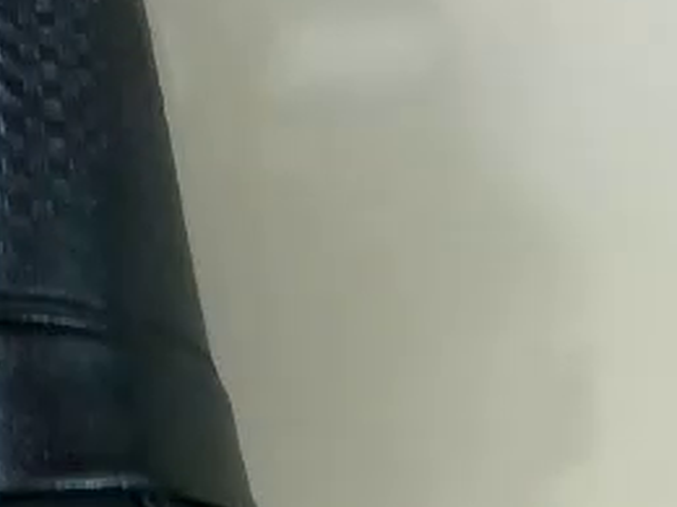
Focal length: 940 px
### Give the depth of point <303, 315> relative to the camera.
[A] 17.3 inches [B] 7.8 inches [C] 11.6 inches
[B]

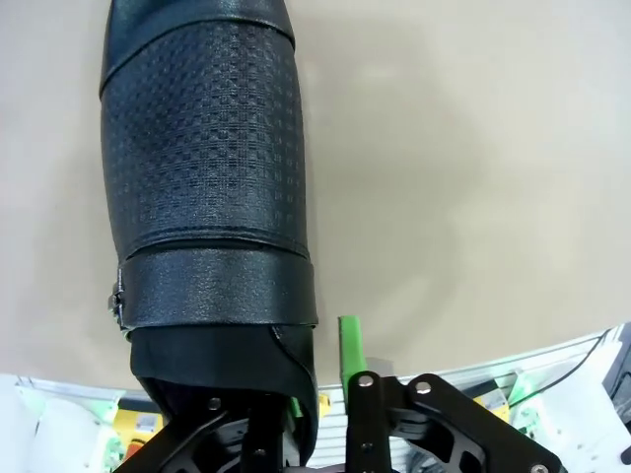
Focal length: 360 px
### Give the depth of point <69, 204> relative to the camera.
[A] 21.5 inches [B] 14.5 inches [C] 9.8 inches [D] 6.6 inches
[D]

